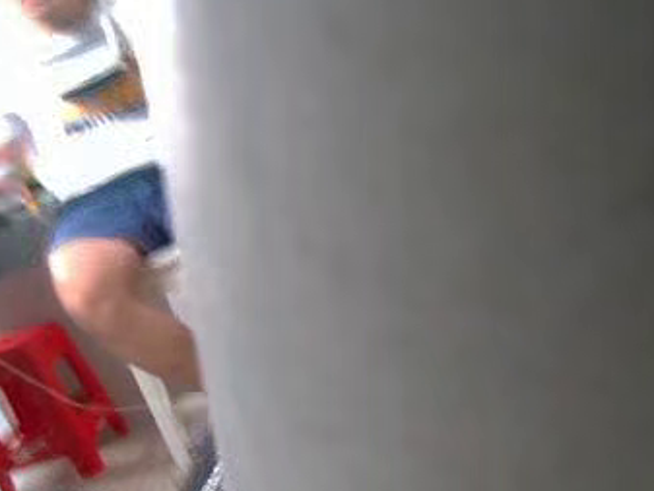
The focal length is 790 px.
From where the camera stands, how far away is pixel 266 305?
53mm

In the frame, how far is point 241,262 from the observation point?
0.05 metres

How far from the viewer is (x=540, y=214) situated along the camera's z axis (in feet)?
0.14

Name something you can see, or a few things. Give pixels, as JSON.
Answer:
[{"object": "person", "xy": [76, 125]}, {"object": "red stool", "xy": [35, 406]}]

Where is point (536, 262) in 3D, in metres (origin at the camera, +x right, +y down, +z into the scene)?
(0.012, 0.001, 0.043)

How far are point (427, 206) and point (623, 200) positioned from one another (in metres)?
0.01

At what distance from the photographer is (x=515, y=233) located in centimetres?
4.3

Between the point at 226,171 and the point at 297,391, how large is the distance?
15mm

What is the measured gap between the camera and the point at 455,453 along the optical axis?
48 mm

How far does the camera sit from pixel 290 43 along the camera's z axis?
46 mm

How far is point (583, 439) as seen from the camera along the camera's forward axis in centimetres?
4.6

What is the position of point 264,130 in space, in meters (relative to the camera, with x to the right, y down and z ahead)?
(-0.004, -0.007, 0.049)

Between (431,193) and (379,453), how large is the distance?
0.02 m

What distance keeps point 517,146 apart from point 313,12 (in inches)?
0.54

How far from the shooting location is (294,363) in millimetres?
53
